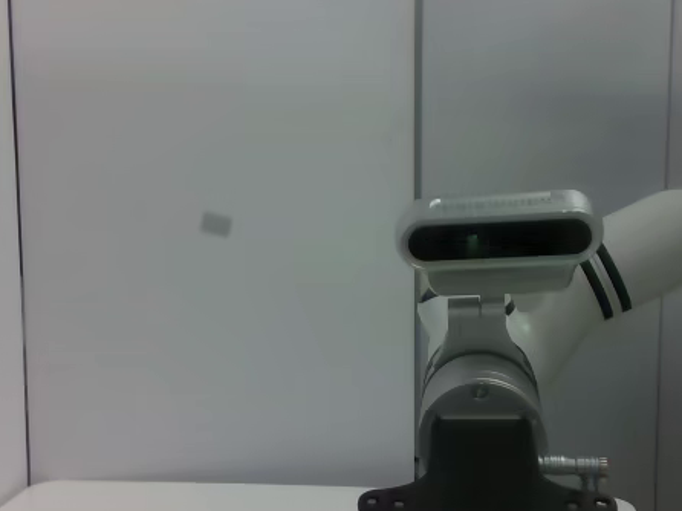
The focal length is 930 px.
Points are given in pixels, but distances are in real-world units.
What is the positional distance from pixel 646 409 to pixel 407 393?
0.255 m

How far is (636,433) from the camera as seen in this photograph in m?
0.968

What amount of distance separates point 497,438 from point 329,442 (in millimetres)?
556

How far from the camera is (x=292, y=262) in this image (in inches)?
35.37

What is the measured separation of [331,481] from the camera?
916 millimetres

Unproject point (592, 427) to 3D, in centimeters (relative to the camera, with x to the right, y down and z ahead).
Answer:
(25.9, 17.8, 96.6)

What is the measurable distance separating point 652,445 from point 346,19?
53.3 cm

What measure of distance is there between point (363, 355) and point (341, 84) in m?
0.262

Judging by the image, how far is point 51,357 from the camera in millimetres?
898

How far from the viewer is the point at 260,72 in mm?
880

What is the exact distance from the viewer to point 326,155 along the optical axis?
35.09 inches

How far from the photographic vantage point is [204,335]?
2.956 feet

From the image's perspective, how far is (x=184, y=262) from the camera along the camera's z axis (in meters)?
0.894

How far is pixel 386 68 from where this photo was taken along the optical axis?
88.7 cm

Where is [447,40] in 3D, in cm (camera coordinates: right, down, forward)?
(10.2, -20.6, 89.8)

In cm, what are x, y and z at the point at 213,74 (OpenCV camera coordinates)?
(-12.0, -17.0, 87.7)

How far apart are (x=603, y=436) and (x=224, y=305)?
41.5cm

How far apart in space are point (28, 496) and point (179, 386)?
0.569 ft
